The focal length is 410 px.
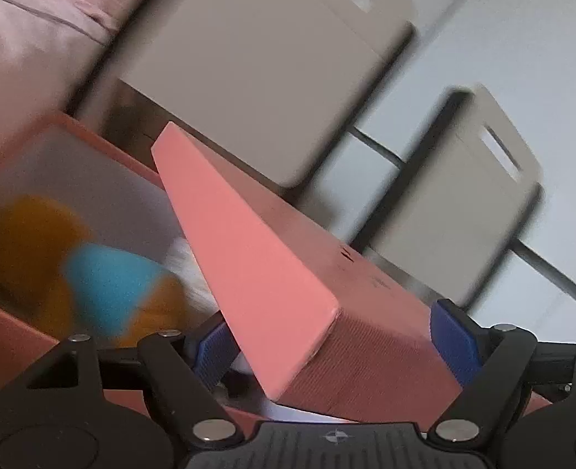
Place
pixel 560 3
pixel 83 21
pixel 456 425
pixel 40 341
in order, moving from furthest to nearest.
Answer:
pixel 560 3 → pixel 83 21 → pixel 40 341 → pixel 456 425

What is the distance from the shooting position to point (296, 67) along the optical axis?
1.612 ft

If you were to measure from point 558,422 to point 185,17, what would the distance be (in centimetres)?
49.5

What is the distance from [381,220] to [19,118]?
1.614ft

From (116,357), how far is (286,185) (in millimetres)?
469

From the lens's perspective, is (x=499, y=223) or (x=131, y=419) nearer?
(x=131, y=419)

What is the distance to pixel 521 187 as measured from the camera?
70.0 cm

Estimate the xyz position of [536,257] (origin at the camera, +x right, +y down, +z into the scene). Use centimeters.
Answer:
(48.4, 5.1, 70.4)

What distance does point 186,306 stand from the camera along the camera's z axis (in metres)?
0.285

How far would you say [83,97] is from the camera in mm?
418

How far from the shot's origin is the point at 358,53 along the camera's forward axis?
1.669ft

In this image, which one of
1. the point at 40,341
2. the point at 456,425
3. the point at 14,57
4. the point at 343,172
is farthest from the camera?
the point at 343,172

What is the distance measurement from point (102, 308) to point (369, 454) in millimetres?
241

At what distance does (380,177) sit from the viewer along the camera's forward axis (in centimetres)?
123.9

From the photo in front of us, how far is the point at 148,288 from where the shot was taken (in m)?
0.260

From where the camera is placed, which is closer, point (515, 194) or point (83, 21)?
point (83, 21)

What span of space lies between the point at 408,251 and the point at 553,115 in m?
0.551

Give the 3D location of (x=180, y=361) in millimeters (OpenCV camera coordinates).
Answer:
(-25, 29, 90)

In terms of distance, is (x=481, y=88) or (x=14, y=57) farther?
(x=481, y=88)

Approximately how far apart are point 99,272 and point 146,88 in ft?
0.868

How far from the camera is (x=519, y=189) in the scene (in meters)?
0.700

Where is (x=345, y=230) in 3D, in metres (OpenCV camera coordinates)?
(0.174, -0.013, 1.253)

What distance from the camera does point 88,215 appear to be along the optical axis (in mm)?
443
